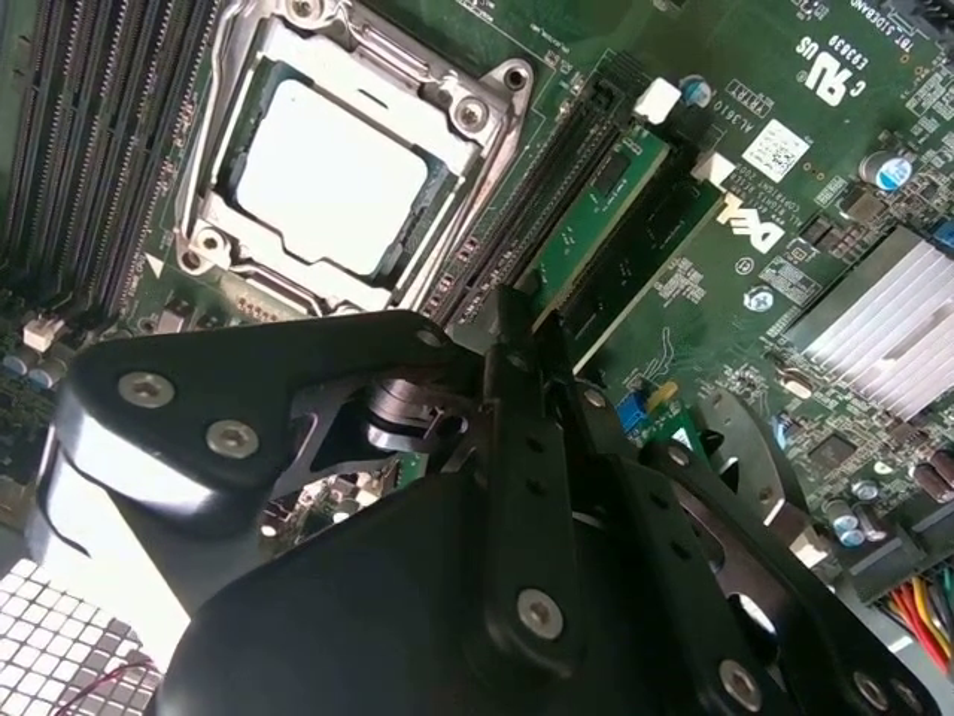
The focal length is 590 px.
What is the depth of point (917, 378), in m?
0.17
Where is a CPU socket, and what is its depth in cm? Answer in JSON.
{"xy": [349, 157], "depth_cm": 15.4}
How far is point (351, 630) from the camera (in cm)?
6.2
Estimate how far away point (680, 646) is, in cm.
6.8
